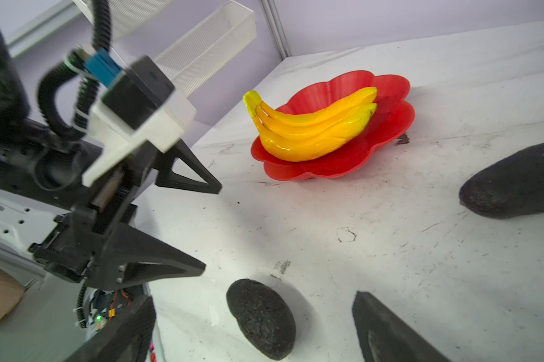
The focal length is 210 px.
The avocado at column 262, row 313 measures 5 centimetres across.
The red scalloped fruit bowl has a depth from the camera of 30 centimetres.
